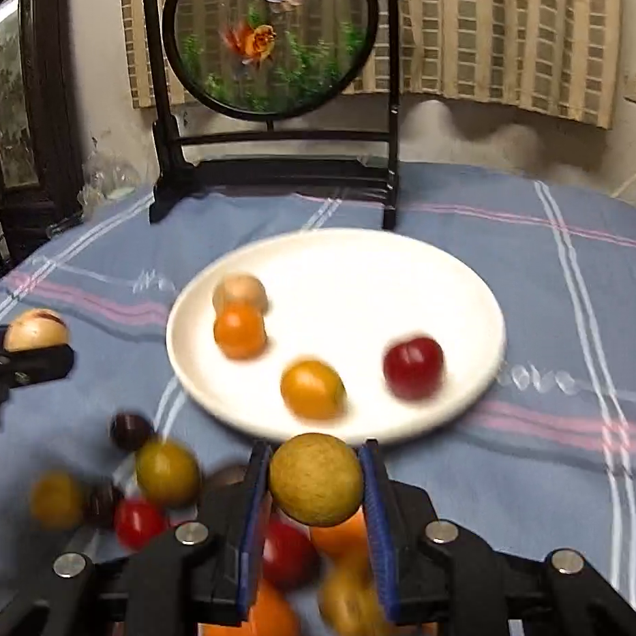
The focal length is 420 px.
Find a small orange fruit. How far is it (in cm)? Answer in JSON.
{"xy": [310, 386], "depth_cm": 24.8}
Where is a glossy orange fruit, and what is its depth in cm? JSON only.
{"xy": [238, 325], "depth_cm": 29.9}
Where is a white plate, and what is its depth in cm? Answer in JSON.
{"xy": [344, 292], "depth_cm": 37.4}
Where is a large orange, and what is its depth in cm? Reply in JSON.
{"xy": [341, 540], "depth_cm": 18.0}
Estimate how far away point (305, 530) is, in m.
0.189
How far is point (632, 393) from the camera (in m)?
0.252
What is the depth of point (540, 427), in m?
0.248
